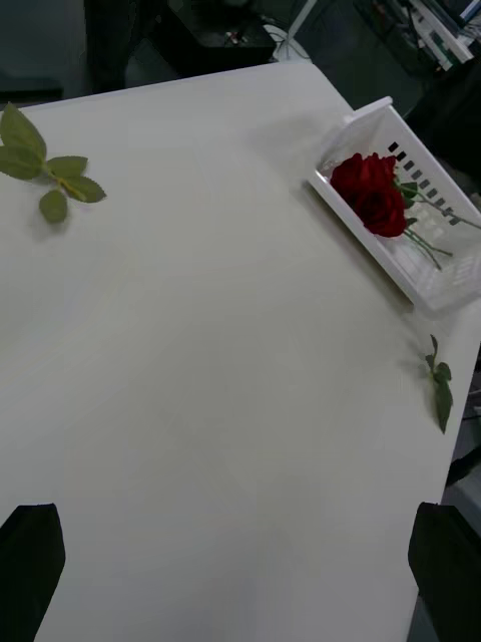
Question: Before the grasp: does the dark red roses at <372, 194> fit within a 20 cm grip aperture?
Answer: Yes.

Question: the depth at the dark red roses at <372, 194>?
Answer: 671 mm.

